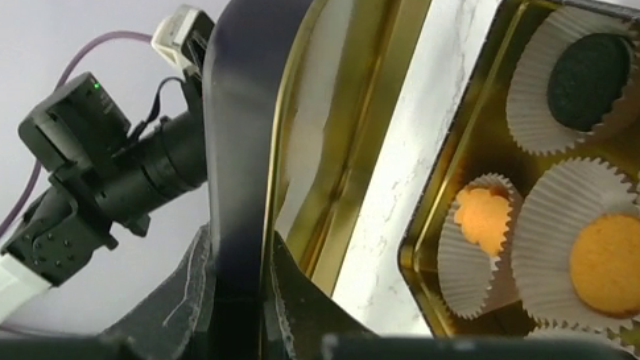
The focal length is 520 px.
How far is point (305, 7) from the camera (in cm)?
9.2
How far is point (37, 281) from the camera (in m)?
0.429
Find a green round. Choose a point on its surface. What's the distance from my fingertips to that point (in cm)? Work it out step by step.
Where the fingertips would meet: pixel (243, 238), depth ≈ 14.9 cm
Green round: pixel (590, 73), depth ≈ 22.9 cm
Forward = object depth - fingertip depth = 22.9 - 14.9 = 8.0 cm
Right of the fingertips ≈ 15.5 cm
Down from the fingertips ≈ -6.2 cm
Distance = sqrt(forward^2 + right^2 + down^2) = sqrt(8.0^2 + 15.5^2 + (-6.2)^2) = 18.5 cm
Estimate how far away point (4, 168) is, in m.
0.763
